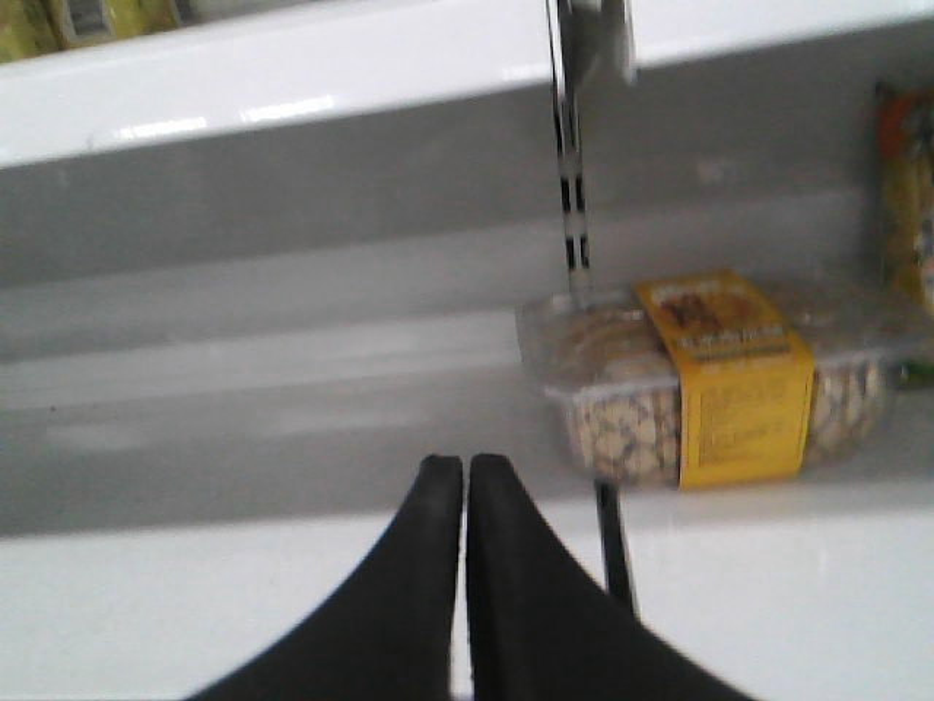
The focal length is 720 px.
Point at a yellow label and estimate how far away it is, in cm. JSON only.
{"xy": [708, 380], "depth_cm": 40.4}
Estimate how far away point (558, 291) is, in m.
0.625
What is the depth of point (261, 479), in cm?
55.0
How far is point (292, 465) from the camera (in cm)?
56.0
